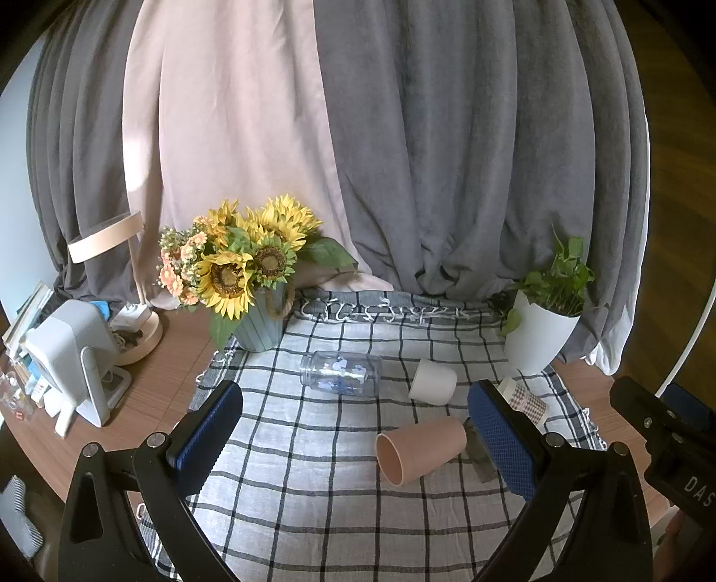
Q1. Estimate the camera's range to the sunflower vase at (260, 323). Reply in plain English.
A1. The range from the camera to the sunflower vase at (260, 323) is 45.3 centimetres.

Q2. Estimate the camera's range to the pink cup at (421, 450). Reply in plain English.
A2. The range from the camera to the pink cup at (421, 450) is 28.0 centimetres.

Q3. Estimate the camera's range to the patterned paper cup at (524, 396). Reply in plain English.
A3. The range from the camera to the patterned paper cup at (524, 396) is 34.0 centimetres.

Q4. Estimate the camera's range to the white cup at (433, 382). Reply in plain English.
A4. The range from the camera to the white cup at (433, 382) is 38.4 centimetres.

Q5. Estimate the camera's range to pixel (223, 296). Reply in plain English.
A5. The range from the camera to pixel (223, 296) is 34.9 centimetres.

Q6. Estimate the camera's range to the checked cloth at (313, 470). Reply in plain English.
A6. The range from the camera to the checked cloth at (313, 470) is 31.1 centimetres.

